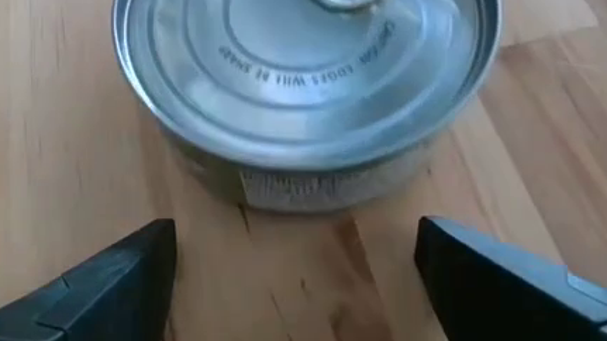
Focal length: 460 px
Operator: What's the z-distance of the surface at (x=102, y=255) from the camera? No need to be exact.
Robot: 8 cm
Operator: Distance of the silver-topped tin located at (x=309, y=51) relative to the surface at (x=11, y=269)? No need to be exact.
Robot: 8 cm
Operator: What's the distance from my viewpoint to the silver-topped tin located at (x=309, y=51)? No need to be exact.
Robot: 8 cm
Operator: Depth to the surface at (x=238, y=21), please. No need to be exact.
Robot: 9 cm
